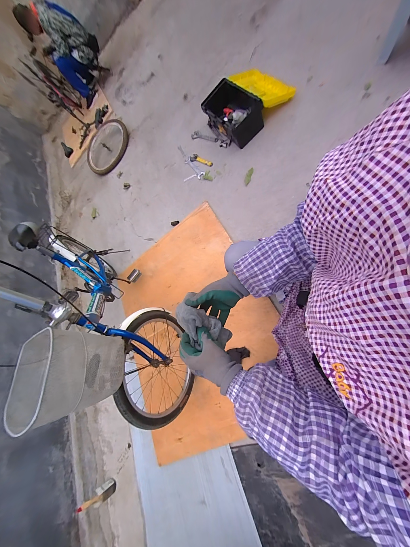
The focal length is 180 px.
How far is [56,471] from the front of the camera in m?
1.126

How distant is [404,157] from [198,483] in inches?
52.46

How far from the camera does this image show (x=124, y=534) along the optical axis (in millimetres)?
1006

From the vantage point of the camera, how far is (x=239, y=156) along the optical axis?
4.030ft

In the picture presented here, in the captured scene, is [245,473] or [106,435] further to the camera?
[106,435]

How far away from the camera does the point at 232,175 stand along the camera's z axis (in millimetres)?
1234

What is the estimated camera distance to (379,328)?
0.160m

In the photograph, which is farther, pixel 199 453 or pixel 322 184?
pixel 199 453

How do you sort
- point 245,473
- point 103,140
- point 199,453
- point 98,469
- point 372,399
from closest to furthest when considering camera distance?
point 372,399 < point 245,473 < point 199,453 < point 98,469 < point 103,140

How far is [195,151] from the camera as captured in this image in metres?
1.414

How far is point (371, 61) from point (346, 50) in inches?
5.91

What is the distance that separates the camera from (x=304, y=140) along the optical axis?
1.033 meters

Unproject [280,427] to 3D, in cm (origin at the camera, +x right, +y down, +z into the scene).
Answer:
(11.4, 23.2, 27.3)

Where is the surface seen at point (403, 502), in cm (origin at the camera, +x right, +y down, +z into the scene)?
(18.9, 21.8, 17.2)

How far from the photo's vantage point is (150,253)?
4.535 ft

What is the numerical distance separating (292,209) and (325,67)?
891mm

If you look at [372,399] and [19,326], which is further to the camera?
[19,326]

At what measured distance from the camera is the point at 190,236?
1.257 m

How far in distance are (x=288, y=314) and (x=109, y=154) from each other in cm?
254.4

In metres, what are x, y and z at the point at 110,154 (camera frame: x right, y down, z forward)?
(-1.090, -1.377, 2.097)

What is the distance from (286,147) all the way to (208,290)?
1.137 meters

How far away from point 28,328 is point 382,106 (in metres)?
2.687

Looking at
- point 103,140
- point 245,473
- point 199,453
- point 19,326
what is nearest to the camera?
point 245,473
